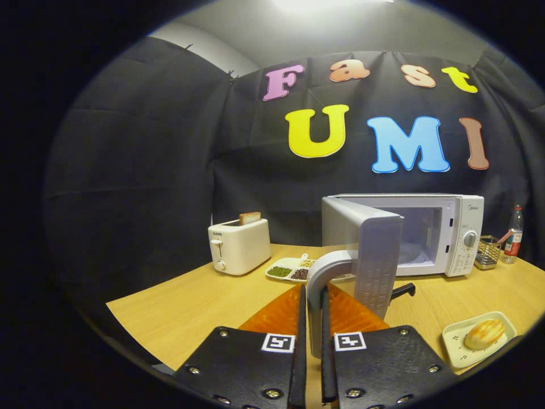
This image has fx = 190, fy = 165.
Depth-wise, of the wooden table near (184, 307) and the orange mat near (280, 316), the nearer is the orange mat.
The actual distance between the surface at (458, 279) and the wooden table near (184, 307) is close to 0.681m.
The segment joining the surface at (335, 150) and the orange mat near (280, 316) has a length of 0.773m.
Taking depth into account, the surface at (221, 329) and the surface at (244, 233) are 0.461m apart.
The straight-line distance between the surface at (432, 328) and the surface at (380, 163) is 0.686m.
The distance from the camera to the surface at (221, 329) is 0.069m.
The camera is separated from the surface at (392, 188) by 0.626m.
The surface at (380, 163) lies at roughly 0.642m from the camera.
